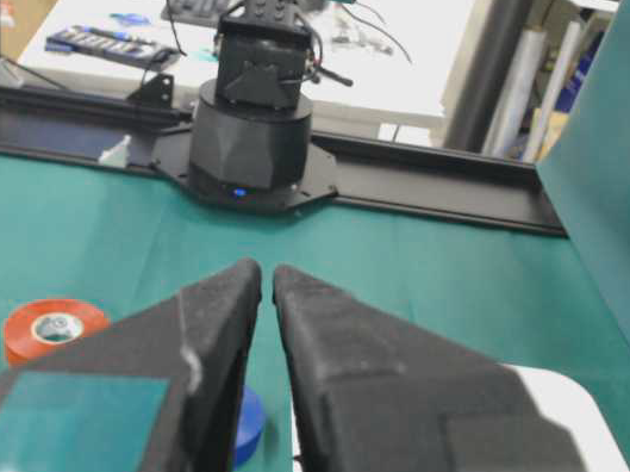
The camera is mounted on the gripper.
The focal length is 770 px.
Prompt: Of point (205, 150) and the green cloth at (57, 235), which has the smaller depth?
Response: the green cloth at (57, 235)

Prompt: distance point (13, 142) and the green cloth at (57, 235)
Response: around 20.8 cm

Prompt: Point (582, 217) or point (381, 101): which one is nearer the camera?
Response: point (582, 217)

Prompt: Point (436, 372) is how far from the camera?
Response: around 9.1 cm

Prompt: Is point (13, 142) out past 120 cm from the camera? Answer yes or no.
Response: no

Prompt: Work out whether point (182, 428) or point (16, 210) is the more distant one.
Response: point (16, 210)

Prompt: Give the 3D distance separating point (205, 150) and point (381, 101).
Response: around 78.7 cm

